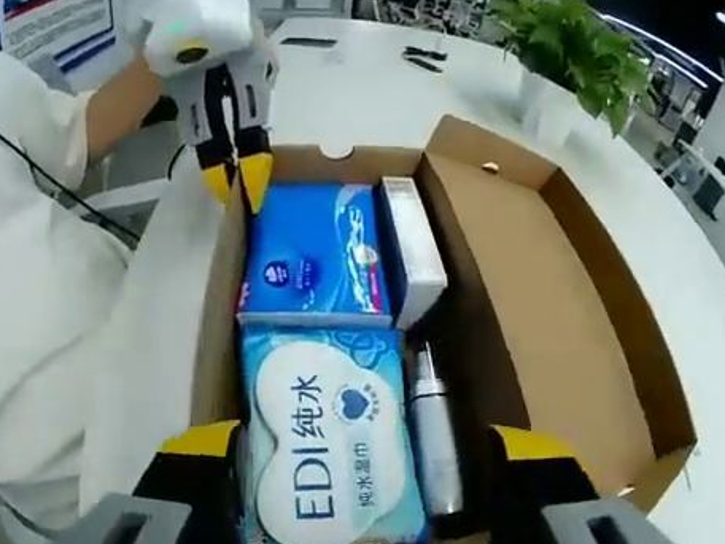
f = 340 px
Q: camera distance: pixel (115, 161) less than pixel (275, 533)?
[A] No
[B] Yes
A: A
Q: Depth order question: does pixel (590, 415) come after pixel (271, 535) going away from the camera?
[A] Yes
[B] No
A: A
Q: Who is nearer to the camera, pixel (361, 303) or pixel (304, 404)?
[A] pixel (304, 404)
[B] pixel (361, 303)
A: A
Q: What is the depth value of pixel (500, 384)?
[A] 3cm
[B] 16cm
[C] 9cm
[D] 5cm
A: B
